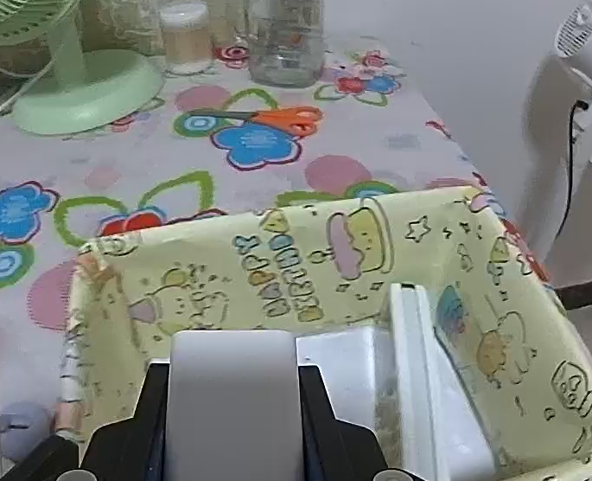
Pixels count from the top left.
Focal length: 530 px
The table at (29, 208) closer than the smaller white charger at (233, 438)? no
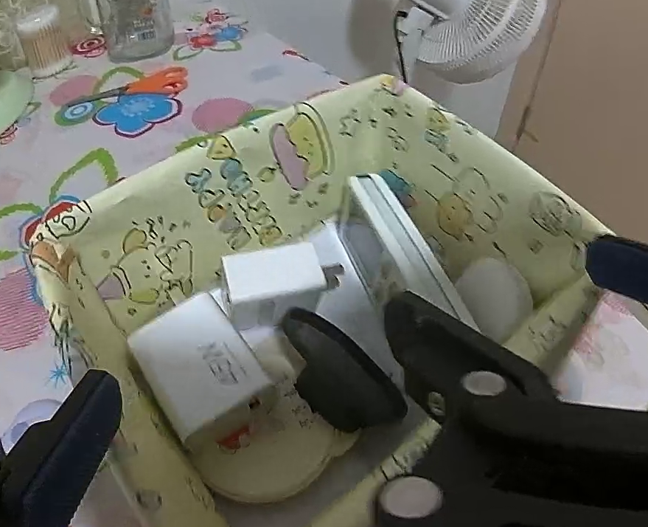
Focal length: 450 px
The white floor fan at (470, 0) closer than the yellow cartoon-print storage box at (211, 170)? no
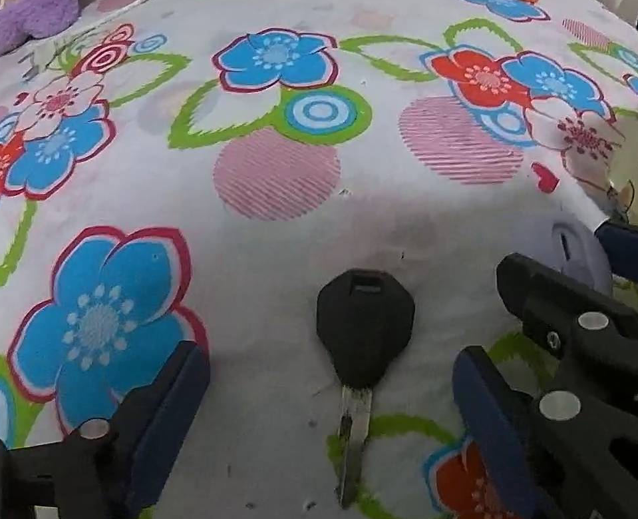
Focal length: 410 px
The spot at pixel (246, 104) closer than the desk at (255, 174)? no
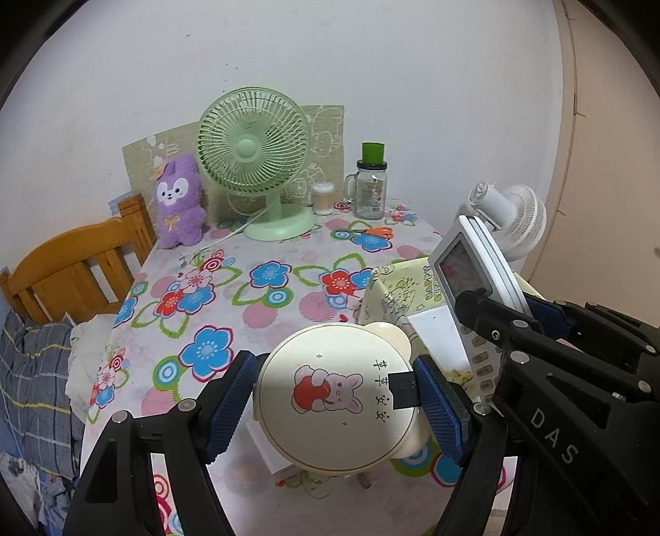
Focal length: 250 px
The round cream case at (334, 400) closer than the jar at (370, 194)? yes
